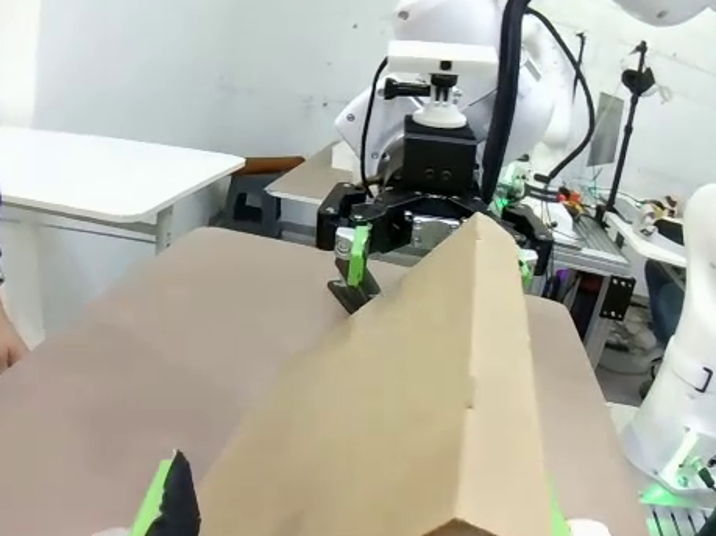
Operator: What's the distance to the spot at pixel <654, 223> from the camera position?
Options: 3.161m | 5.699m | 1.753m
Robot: 1.753m
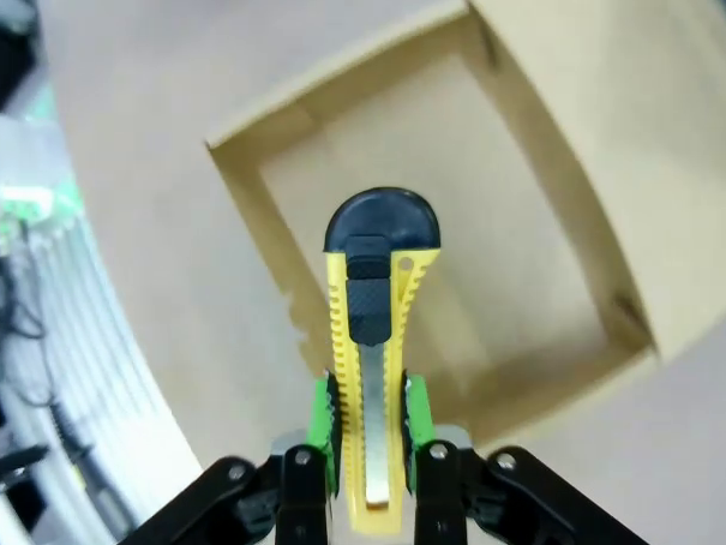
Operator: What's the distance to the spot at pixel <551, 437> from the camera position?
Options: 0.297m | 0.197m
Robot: 0.297m
